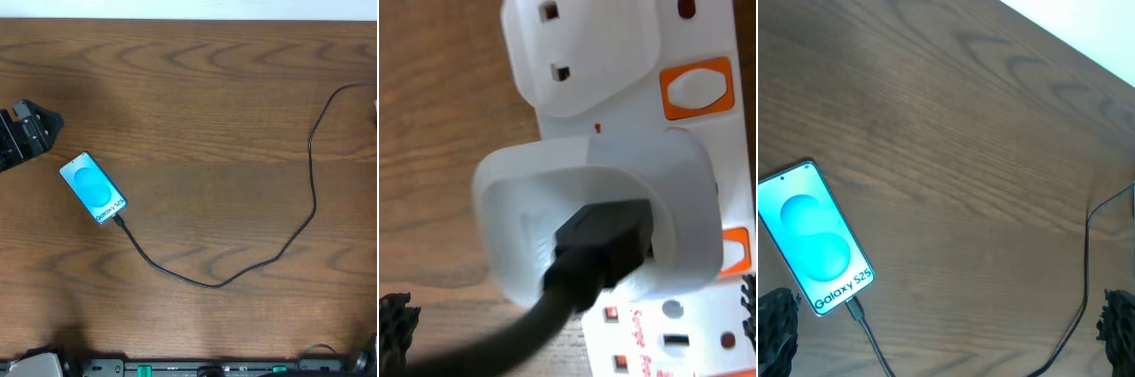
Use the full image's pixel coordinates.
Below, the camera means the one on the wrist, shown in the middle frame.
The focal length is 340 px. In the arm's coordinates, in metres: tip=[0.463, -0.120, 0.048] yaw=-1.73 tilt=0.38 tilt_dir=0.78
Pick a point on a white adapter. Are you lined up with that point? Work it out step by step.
White adapter: at (527, 230)
Where the gripper would land: (606, 240)
Offset right in the image ≈ -0.011 m
Offset up in the image ≈ 0.023 m
Image right, in the arm's axes = (cos(yaw), sin(yaw)) = (cos(-1.73), sin(-1.73)) = (-0.159, -0.987)
Image up, in the arm's axes = (-sin(yaw), cos(yaw)) = (0.987, -0.159)
Move = offset right × image right + offset up × image up = -0.011 × (-0.159, -0.987) + 0.023 × (0.987, -0.159) = (0.024, 0.007) m
Goal = tip + move = (0.463, -0.120) + (0.024, 0.007) = (0.487, -0.113) m
Distance to move = √(0.024² + 0.007²) = 0.025 m
Lined up (within 0.02 m)? 0.025 ≥ 0.02, so no
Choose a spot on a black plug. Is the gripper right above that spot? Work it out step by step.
Black plug: at (606, 236)
Where the gripper would land: (606, 240)
Offset right in the image ≈ 0.016 m
Offset up in the image ≈ 0.034 m
Image right, in the arm's axes = (cos(yaw), sin(yaw)) = (cos(-1.73), sin(-1.73)) = (-0.159, -0.987)
Image up, in the arm's axes = (-sin(yaw), cos(yaw)) = (0.987, -0.159)
Move = offset right × image right + offset up × image up = 0.016 × (-0.159, -0.987) + 0.034 × (0.987, -0.159) = (0.031, -0.021) m
Goal = tip + move = (0.463, -0.120) + (0.031, -0.021) = (0.494, -0.141) m
Distance to move = √(0.031² + (-0.021)²) = 0.037 m
Lined up (within 0.02 m)? 0.037 ≥ 0.02, so no
